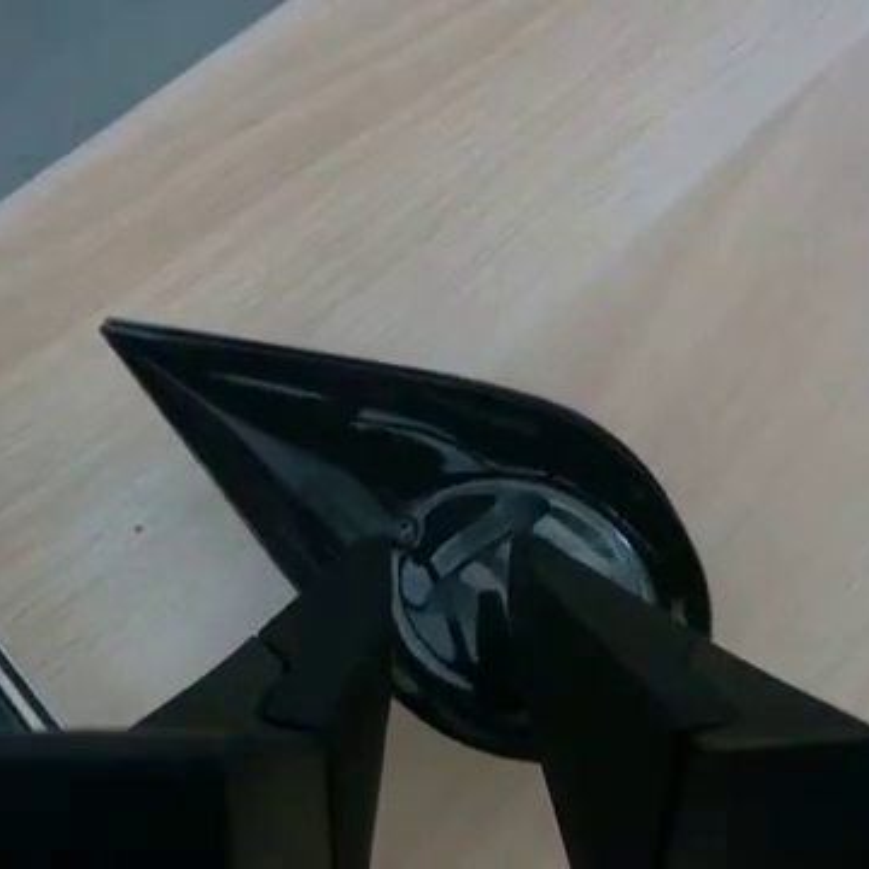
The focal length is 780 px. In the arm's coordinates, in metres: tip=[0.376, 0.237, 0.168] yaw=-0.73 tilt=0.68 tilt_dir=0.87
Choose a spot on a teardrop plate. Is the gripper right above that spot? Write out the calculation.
Teardrop plate: at (428, 522)
Going straight down, the gripper lands at: (456, 579)
Offset right in the picture ≈ -0.005 m
Offset up in the picture ≈ 0.008 m
Picture right, in the arm's axes = (cos(yaw), sin(yaw)) = (cos(-0.73), sin(-0.73)) = (0.745, -0.667)
Picture up, in the arm's axes = (-sin(yaw), cos(yaw)) = (0.667, 0.745)
Move = offset right · picture right + offset up · picture up = -0.005 · (0.745, -0.667) + 0.008 · (0.667, 0.745) = (0.002, 0.009) m
Goal = tip + move = (0.376, 0.237) + (0.002, 0.009) = (0.378, 0.246) m
Distance to move = √(0.002² + 0.009²) = 0.009 m
Lined up (within 0.02 m)? 0.009 < 0.02, so yes
